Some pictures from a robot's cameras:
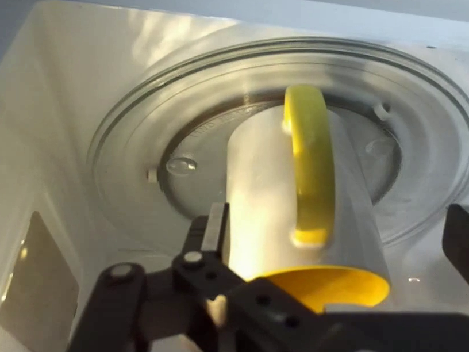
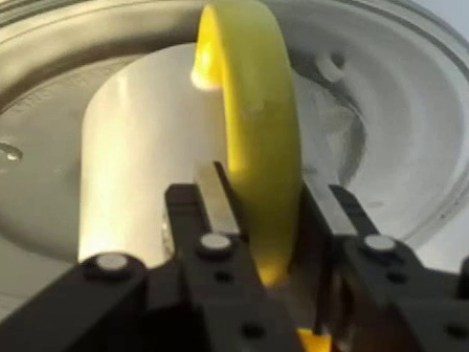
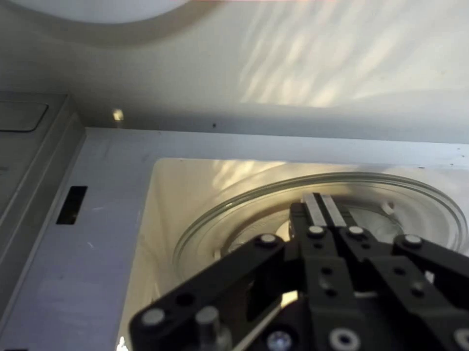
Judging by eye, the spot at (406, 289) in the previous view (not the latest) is 12.3 centimeters from the camera.
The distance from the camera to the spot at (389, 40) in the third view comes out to 21.1 centimeters.
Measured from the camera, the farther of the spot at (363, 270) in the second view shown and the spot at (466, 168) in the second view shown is the spot at (466, 168) in the second view shown.
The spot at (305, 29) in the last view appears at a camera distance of 20.6 centimeters.
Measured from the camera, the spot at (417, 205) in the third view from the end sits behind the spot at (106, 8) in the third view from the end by 12.4 centimeters.
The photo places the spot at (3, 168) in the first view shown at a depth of 16.1 centimeters.
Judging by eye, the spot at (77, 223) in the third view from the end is 26.7 centimeters from the camera.
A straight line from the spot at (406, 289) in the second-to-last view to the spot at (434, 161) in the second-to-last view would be 21.0 centimeters long.
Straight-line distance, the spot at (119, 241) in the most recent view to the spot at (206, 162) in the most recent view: 7.9 centimeters.
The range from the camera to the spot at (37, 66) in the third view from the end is 18.5 centimeters.
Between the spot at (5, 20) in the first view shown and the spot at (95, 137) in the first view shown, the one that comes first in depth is the spot at (5, 20) in the first view shown.
